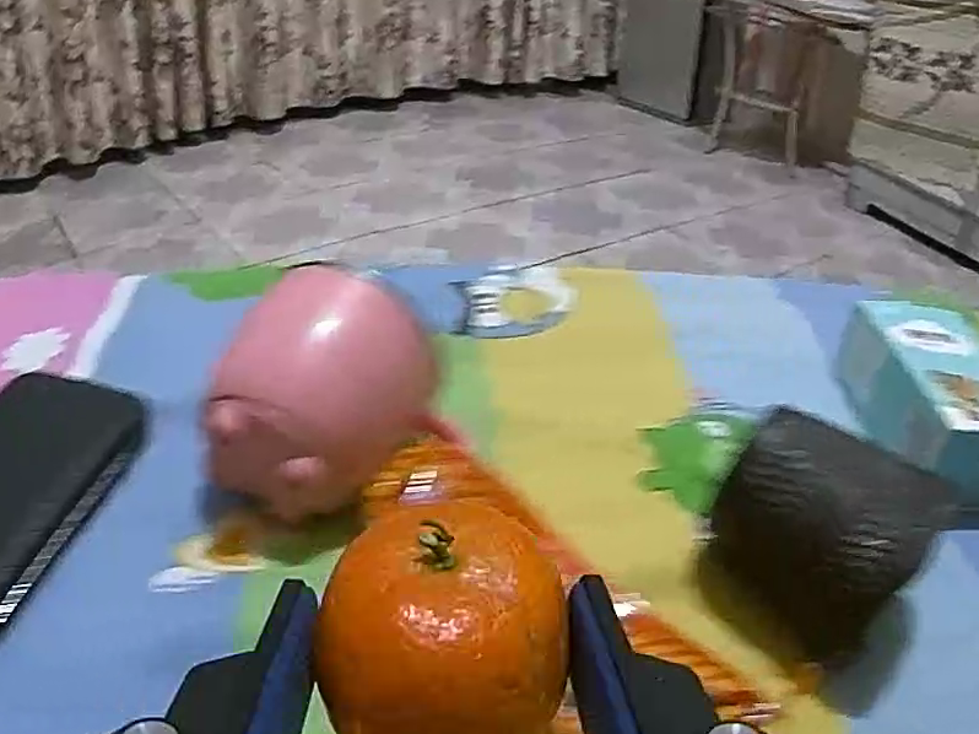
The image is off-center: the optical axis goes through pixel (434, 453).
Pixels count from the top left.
Find the pink piggy bank in the camera frame (x right, y down, z forward) and report its coordinates in centimeters.
(-3.6, -1.1, 24.5)
